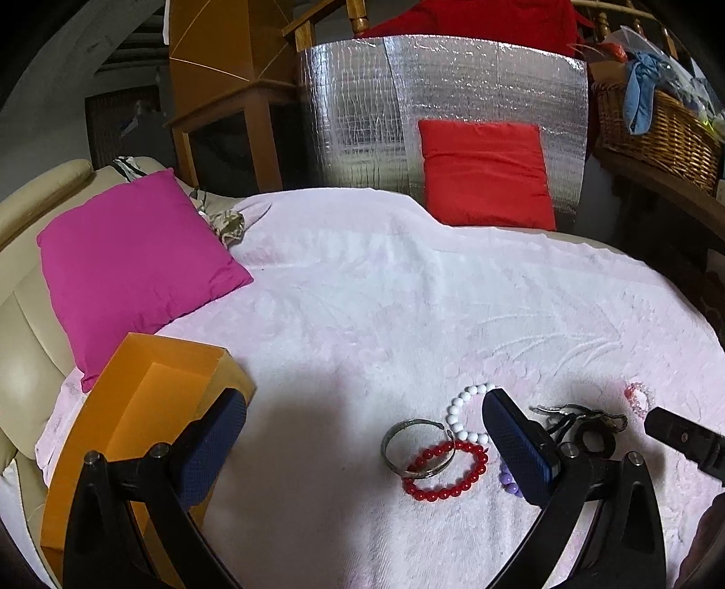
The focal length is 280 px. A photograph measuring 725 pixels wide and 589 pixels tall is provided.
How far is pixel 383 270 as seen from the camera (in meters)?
0.45

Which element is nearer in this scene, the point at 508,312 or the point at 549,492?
the point at 549,492

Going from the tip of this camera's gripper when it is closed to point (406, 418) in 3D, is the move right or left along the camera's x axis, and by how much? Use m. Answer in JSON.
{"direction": "right", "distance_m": 0.040}

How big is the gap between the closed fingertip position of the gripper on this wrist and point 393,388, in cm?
14.4

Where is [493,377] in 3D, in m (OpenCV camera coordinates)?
(0.132, 0.067, 0.253)

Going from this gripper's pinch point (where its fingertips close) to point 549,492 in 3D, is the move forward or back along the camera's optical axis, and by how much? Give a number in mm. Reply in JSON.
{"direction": "back", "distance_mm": 80}

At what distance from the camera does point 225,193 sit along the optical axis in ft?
2.80

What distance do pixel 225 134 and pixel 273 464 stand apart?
3.140 feet

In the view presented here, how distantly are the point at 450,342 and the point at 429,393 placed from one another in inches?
2.85

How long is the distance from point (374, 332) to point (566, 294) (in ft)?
1.00

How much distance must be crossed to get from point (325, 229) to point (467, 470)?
1.615ft

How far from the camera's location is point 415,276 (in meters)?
0.42

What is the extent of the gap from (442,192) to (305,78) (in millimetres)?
655

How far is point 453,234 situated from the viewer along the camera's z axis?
0.55 meters

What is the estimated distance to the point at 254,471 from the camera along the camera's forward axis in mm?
202

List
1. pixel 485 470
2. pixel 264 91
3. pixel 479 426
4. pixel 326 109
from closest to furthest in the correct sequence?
pixel 485 470, pixel 479 426, pixel 264 91, pixel 326 109

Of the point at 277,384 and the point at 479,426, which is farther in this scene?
the point at 277,384

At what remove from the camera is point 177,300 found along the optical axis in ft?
1.30

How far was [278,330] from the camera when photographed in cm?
35.1

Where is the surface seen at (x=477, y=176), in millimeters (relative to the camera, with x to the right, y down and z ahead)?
(326, -383, 673)

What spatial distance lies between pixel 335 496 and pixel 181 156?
1125 millimetres

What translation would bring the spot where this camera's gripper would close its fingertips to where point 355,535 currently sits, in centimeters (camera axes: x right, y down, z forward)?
(-0.5, 13.0, 2.6)

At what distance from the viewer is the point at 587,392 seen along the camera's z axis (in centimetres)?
21.1

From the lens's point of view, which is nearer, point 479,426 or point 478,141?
point 479,426

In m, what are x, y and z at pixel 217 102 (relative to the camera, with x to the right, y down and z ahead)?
(-0.466, -0.674, 0.615)

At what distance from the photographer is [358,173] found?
3.070 feet

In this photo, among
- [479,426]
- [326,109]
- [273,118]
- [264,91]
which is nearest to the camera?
[479,426]
